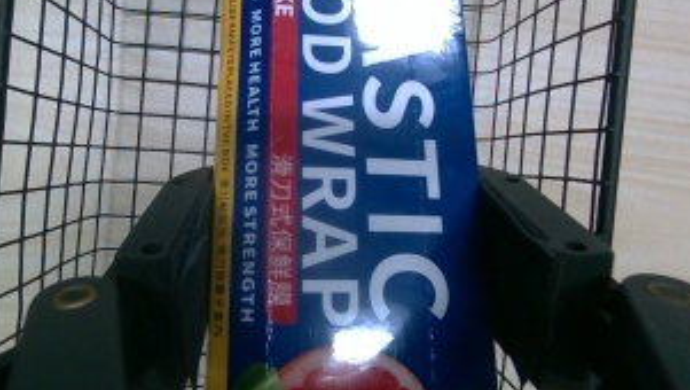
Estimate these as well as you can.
### What distance is the surface at 643,131 from the camera at, in meters? Format: JSON
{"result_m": 0.21}

### What's the depth of the surface at 624,10 in this frame, in meters? Format: JSON
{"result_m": 0.12}

### Of the two, the surface at 104,237 and the surface at 72,292, which one is farther back? Format: JSON
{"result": "surface at 104,237"}

### Which one is deeper in the image, the surface at 138,157 or the surface at 358,8? Format: JSON
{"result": "surface at 138,157"}

### Let me check the distance from the surface at 358,8 to the surface at 138,157. Give it in meters. Format: JSON
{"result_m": 0.13}

### How far does the camera sit from the surface at 383,340, in meters? Format: JSON
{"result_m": 0.08}

### Estimate, in the real 3D scene, the distance from the surface at 643,131 to the surface at 104,237. Give it in meters. Format: JSON
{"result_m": 0.22}

